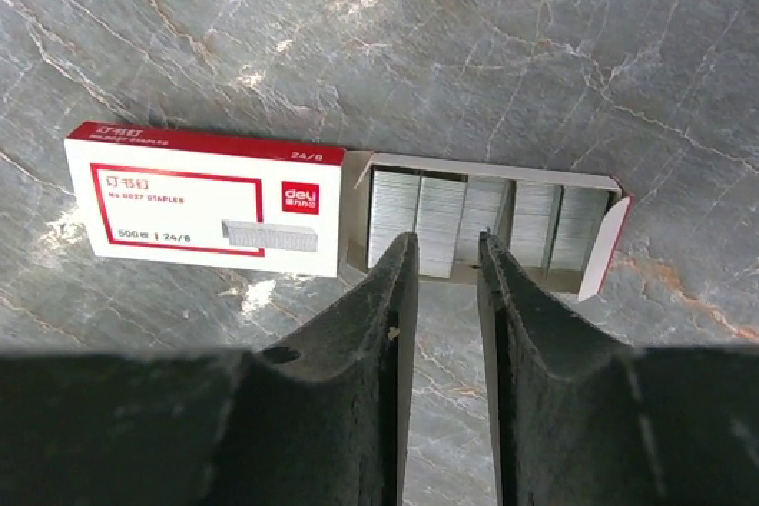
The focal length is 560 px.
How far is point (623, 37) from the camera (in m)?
0.135
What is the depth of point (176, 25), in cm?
13.7
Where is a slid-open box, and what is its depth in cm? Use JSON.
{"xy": [165, 195], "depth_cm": 15.0}
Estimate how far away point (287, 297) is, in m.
0.190
